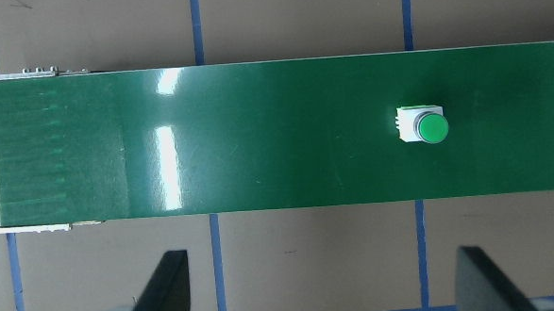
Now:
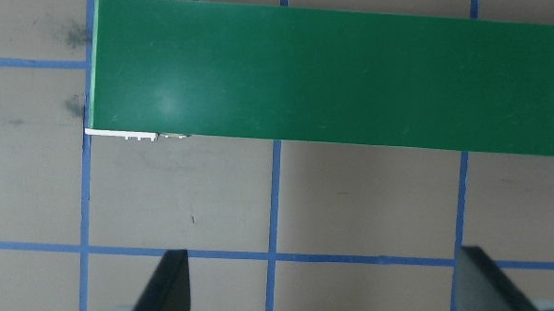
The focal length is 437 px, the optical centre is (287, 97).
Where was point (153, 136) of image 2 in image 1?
[66, 226]
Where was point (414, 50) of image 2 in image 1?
[338, 96]
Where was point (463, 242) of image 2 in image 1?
[430, 288]
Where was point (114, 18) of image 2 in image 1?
[5, 105]
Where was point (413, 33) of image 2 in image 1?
[335, 78]
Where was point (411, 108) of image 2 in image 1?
[343, 161]
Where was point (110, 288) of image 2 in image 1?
out of view
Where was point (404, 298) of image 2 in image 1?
out of view
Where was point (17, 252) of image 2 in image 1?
out of view
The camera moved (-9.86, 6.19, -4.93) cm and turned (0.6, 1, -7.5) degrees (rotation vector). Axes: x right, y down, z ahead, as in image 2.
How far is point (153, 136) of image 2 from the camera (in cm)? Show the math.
Match in image 1: (66, 226)
Lens distortion: small
Corrected for the turn = (66, 226) rotated by (-0.6, -1, 7.5) degrees = (40, 201)
Disparity in x = 40 − 153 = -113 px
Pixels from centre = 40 − 287 = -247 px
Depth = (focal length × move right − pixels from centre × move ahead) / disparity = (437 × (-9.86) − (-247) × (-4.93)) / (-113) = (-4308.82 − 1217.71) / (-113) = -5526.53 / (-113) = 48.9 cm
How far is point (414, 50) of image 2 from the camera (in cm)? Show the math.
Match in image 1: (338, 96)
Lens distortion: small
Corrected for the turn = (338, 96) rotated by (-0.6, -1, 7.5) degrees = (330, 107)
Disparity in x = 330 − 414 = -84 px
Pixels from centre = 330 − 287 = 43 px
Depth = (focal length × move right − pixels from centre × move ahead) / disparity = (437 × (-9.86) − 43 × (-4.93)) / (-84) = (-4308.82 − (-211.99)) / (-84) = -4096.83 / (-84) = 48.8 cm
